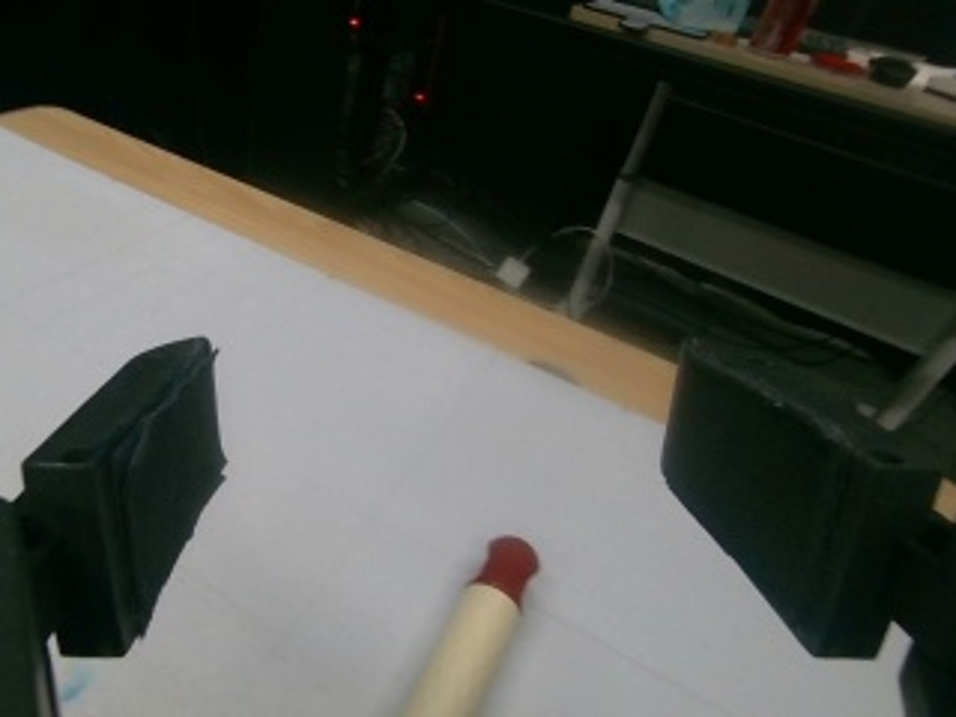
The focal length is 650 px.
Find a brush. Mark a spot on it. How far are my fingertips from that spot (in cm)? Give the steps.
Where the fingertips would meet: at (441, 408), depth ≈ 11.2 cm
Brush: at (476, 628), depth ≈ 22.6 cm
Forward = object depth - fingertip depth = 22.6 - 11.2 = 11.4 cm
Right of the fingertips ≈ 2.2 cm
Down from the fingertips ≈ 8.5 cm
Total distance = √(forward² + right² + down²) = √(11.4² + 2.2² + 8.5²) = 14.4 cm
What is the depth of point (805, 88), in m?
0.855
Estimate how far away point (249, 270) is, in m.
0.420
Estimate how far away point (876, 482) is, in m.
0.065
